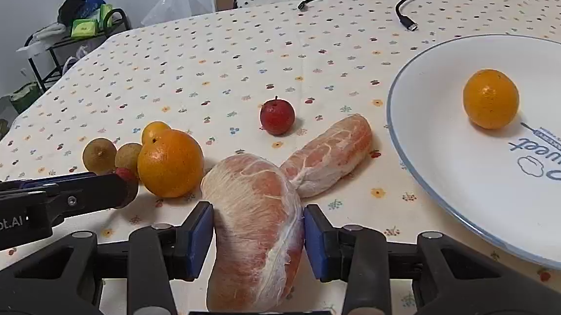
The true width of the red apple-like fruit at column 278, row 116 is 24 millimetres.
Measured from the camera, the closer of the red apple-like fruit at column 278, row 116 and the peeled pomelo segment at column 329, row 156 is the peeled pomelo segment.
The estimated depth of the white plate from the camera is 149 millimetres.
